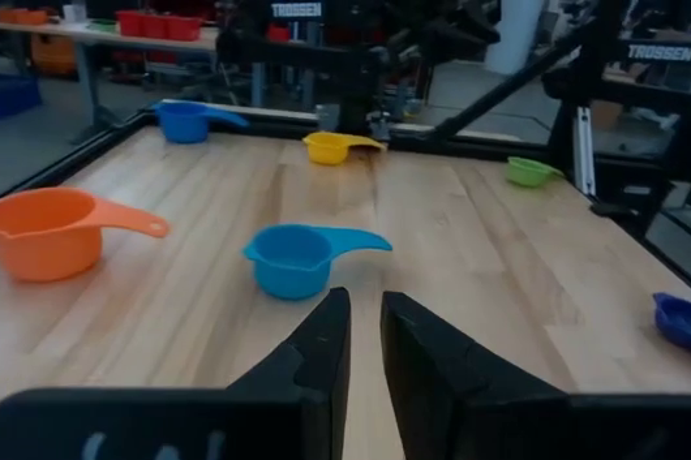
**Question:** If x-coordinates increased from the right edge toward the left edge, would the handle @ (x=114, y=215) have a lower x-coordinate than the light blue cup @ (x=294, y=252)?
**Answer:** No

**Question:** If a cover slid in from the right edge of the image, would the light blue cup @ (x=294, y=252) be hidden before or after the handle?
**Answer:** Before

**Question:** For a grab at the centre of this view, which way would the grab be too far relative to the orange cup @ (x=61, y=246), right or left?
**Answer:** Right

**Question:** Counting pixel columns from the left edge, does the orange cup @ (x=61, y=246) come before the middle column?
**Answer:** Yes

